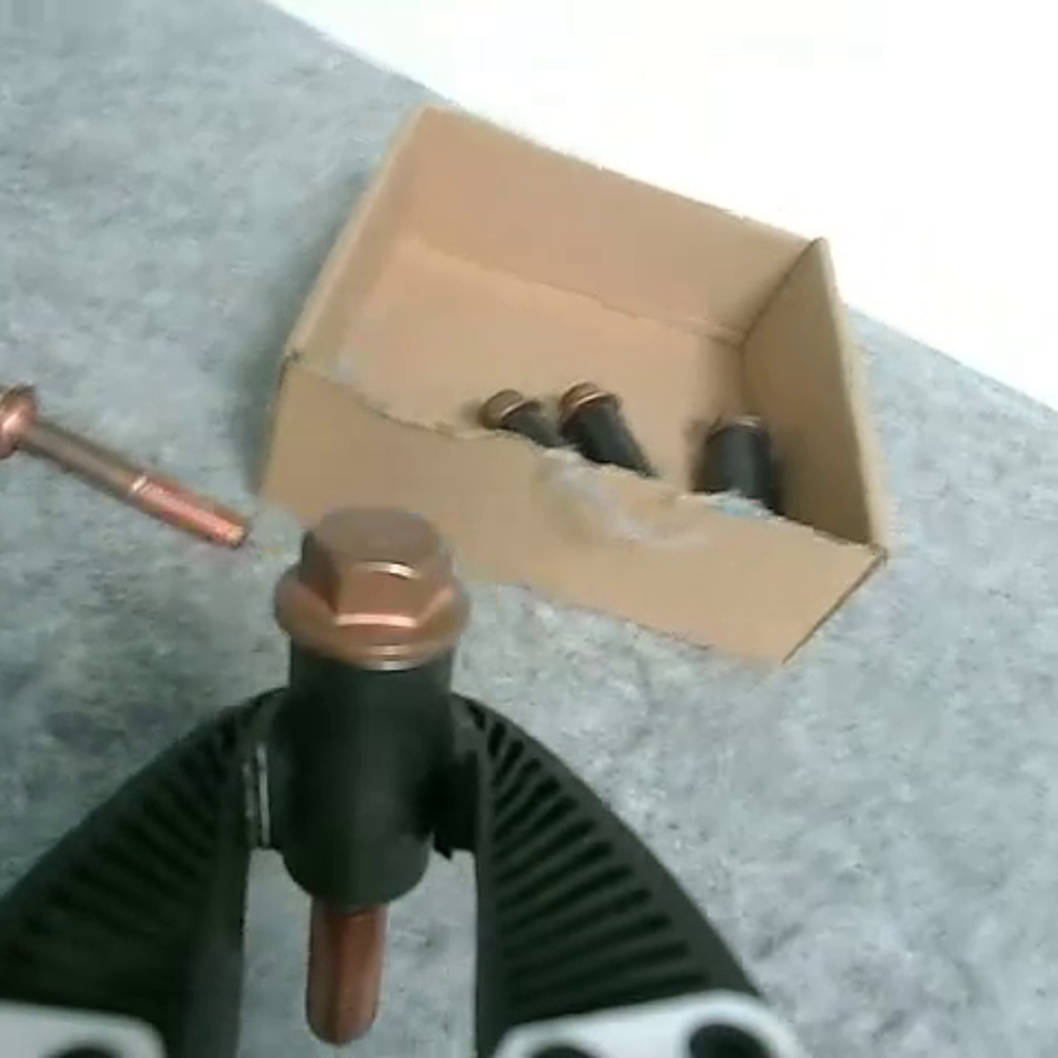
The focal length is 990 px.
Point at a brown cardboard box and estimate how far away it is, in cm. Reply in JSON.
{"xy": [494, 263], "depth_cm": 36.6}
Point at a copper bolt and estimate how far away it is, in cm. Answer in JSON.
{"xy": [342, 937], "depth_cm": 12.6}
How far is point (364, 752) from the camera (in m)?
0.11
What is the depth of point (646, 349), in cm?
35.6
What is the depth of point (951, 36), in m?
0.36
